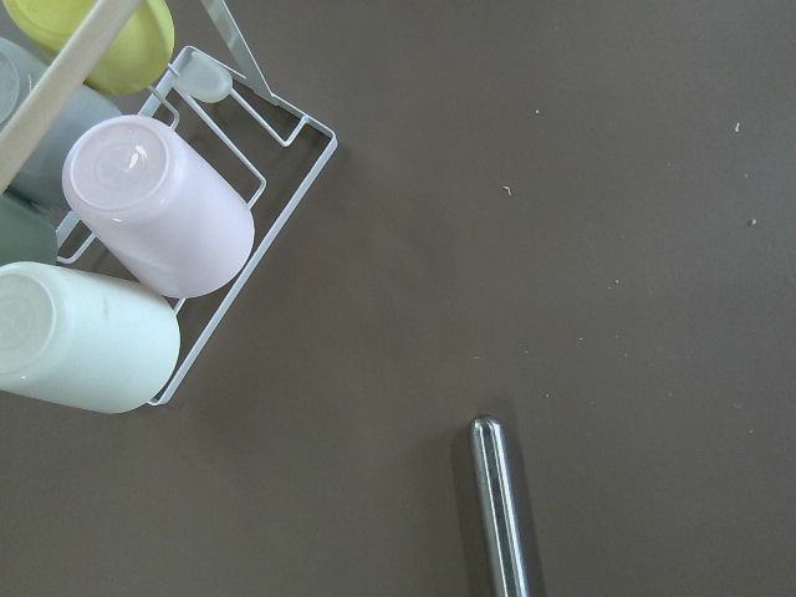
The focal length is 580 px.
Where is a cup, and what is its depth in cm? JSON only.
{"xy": [158, 205], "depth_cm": 25.9}
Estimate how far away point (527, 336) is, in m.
0.410
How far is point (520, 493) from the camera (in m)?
0.398
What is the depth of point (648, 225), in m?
0.417
